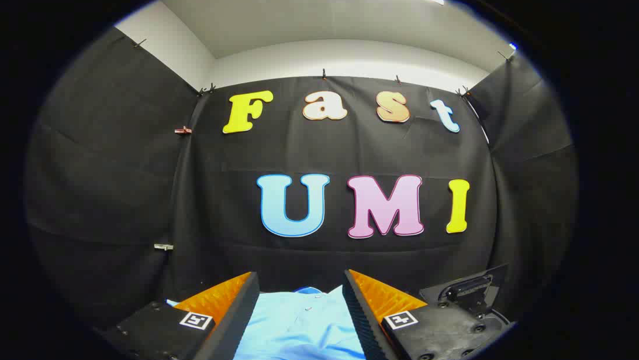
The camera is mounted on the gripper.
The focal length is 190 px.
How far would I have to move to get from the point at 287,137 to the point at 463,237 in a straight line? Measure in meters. 1.137
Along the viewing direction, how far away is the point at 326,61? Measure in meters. 1.254
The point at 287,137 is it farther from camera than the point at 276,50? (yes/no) no
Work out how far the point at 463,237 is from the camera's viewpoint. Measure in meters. 0.777
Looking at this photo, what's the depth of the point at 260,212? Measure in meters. 0.837
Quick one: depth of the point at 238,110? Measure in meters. 1.037
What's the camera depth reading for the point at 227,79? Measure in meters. 1.265
